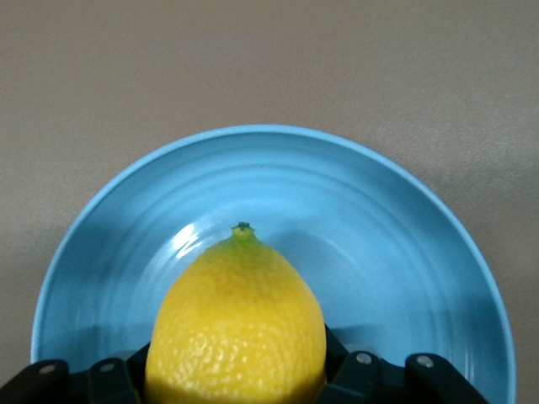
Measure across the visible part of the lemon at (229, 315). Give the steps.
Physical size ≈ 5.6 cm
Opposite edges: (157, 315), (322, 315)
Apparent size = 322 − 157 = 165 px
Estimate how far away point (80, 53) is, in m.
0.17
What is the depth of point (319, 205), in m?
0.15
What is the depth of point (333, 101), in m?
0.16
